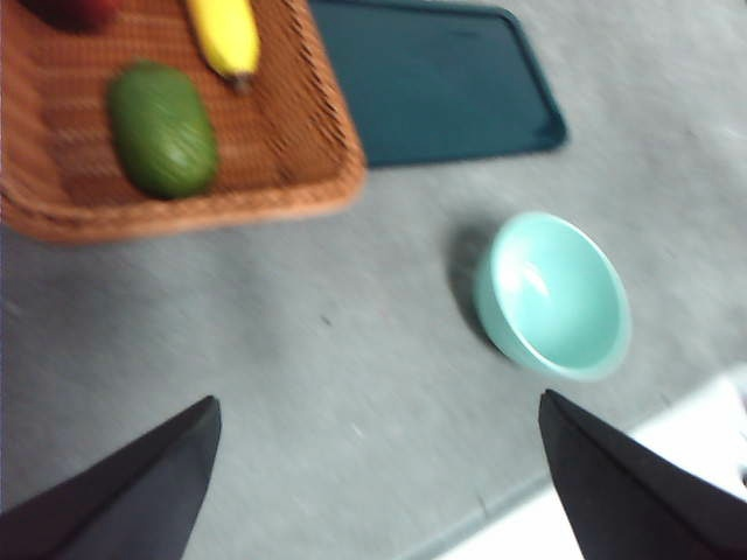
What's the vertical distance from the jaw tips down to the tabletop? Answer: about 20.6 cm
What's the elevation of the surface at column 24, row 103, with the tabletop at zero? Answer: about 2.5 cm
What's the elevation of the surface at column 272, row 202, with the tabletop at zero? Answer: about 6.2 cm
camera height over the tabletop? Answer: about 31.8 cm
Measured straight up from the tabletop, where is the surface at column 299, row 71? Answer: about 4.8 cm
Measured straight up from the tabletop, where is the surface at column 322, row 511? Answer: about 0.0 cm
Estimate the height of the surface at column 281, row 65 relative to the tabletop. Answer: about 3.7 cm
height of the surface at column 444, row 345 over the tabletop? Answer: about 0.0 cm
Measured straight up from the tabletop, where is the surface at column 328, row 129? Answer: about 5.4 cm
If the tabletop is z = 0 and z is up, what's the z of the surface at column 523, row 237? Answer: about 3.2 cm
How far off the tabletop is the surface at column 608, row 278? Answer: about 5.2 cm
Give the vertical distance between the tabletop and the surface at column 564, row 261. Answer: about 3.2 cm
